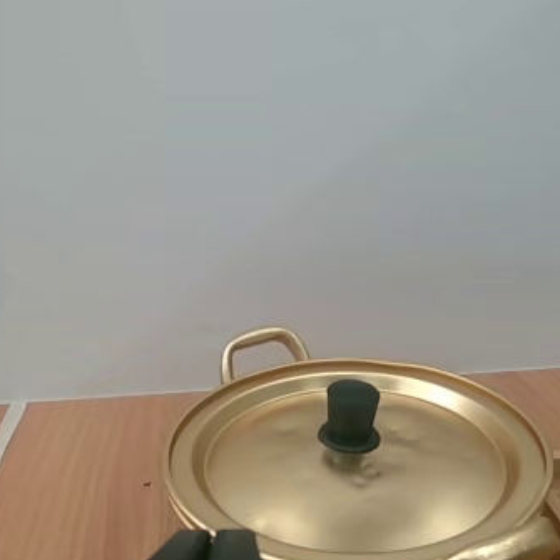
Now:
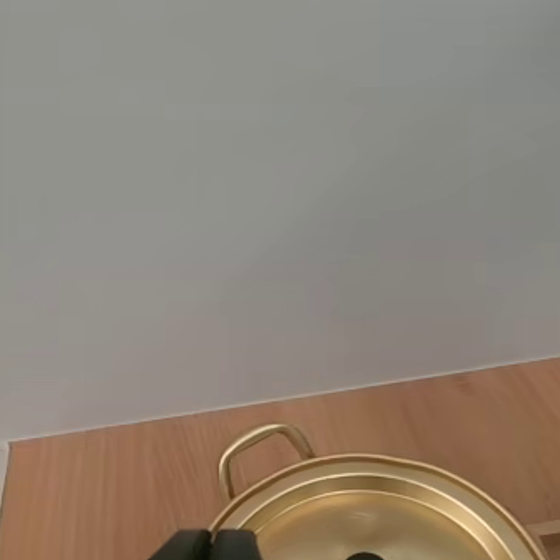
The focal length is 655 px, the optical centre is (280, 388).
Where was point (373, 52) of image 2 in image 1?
[374, 39]
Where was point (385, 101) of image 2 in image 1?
[384, 83]
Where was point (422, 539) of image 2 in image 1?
[410, 412]
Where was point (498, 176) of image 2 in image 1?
[483, 164]
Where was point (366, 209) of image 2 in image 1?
[369, 185]
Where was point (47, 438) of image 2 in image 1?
[62, 403]
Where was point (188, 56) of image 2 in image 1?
[228, 27]
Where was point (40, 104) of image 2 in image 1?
[109, 57]
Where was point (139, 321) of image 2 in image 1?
[163, 279]
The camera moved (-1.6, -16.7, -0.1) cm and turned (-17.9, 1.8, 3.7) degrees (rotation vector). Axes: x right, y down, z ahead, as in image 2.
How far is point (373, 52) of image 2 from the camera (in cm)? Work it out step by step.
Same point in image 1: (374, 39)
Lens distortion: small
With the camera's turn undone = (374, 39) rotated by (17.9, -1.8, -3.7) degrees = (339, -293)
Disparity in y = -293 − 52 = -345 px
Pixels from centre = -293 − 388 = -681 px
Depth = (focal length × move down − pixels from centre × move ahead) / disparity = (655 × (-16.7) − (-681) × (-0.1)) / (-345) = (-10938.5 − 68.1) / (-345) = -11006.6 / (-345) = 31.9 cm
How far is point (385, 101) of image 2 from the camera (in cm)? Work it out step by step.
Same point in image 1: (384, 83)
Lens distortion: small
With the camera's turn undone = (384, 83) rotated by (17.9, -1.8, -3.7) degrees = (353, -225)
Disparity in y = -225 − 101 = -326 px
Pixels from centre = -225 − 388 = -613 px
Depth = (focal length × move down − pixels from centre × move ahead) / disparity = (655 × (-16.7) − (-613) × (-0.1)) / (-326) = (-10938.5 − 61.3) / (-326) = -10999.8 / (-326) = 33.7 cm
